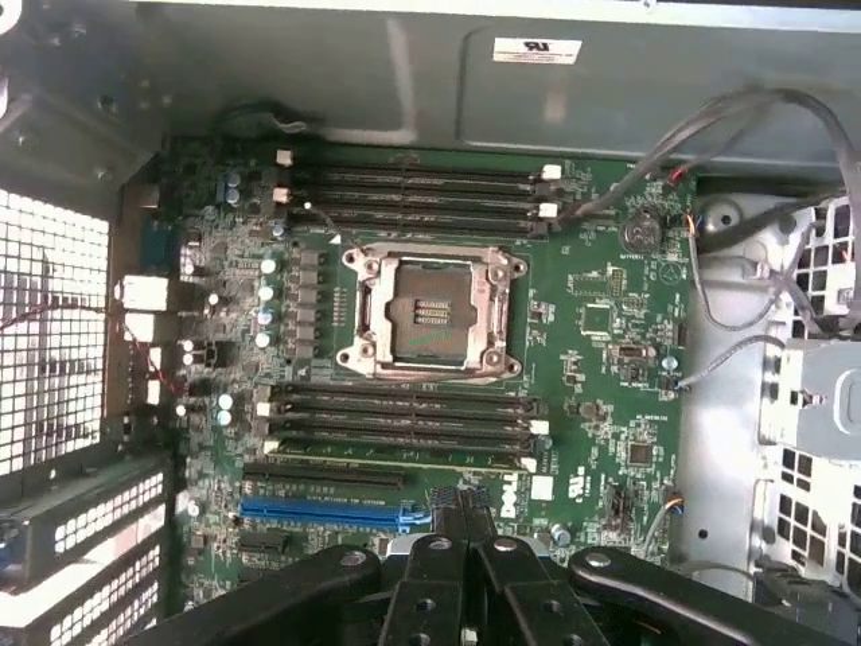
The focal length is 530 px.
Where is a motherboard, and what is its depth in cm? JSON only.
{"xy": [405, 330], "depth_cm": 29.6}
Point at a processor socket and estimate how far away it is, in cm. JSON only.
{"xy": [432, 302], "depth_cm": 29.6}
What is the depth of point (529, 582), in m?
0.09
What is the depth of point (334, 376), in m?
0.30
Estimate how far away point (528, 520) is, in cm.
29.9
